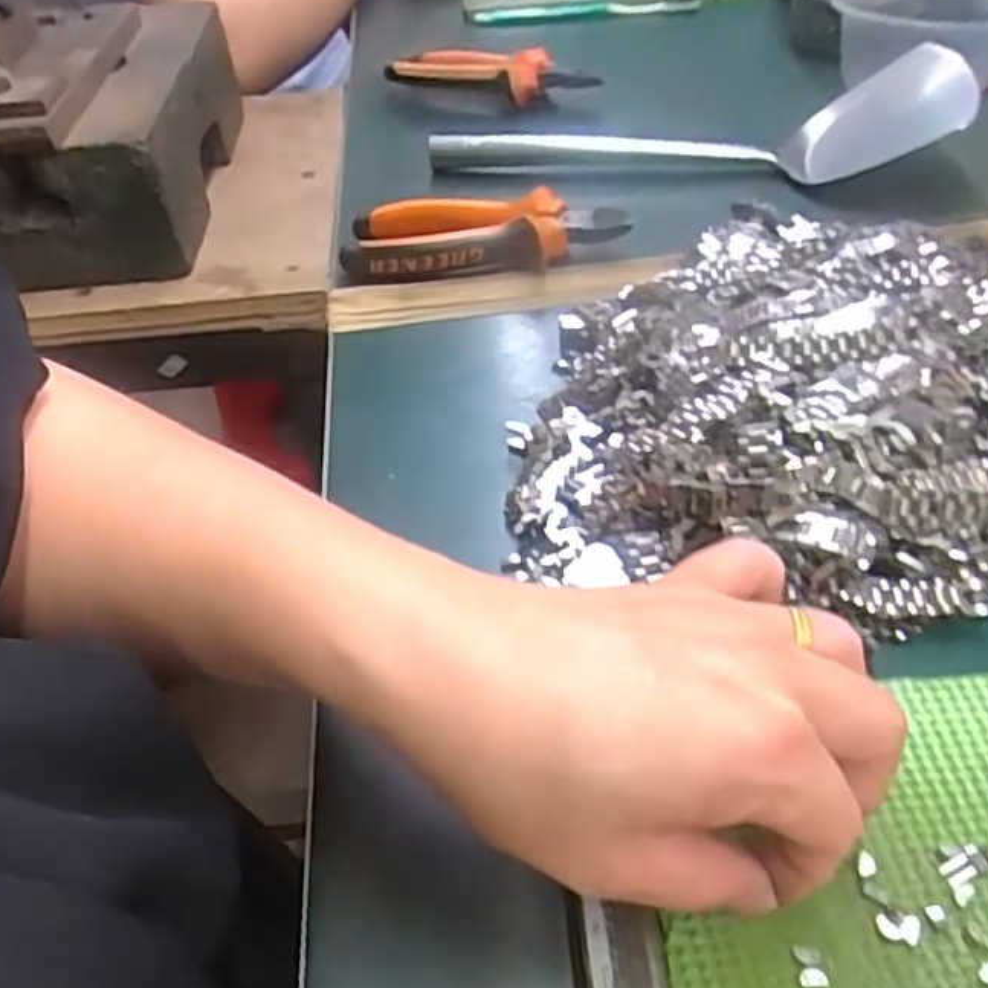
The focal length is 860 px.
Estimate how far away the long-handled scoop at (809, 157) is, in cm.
51.6
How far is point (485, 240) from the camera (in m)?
0.452
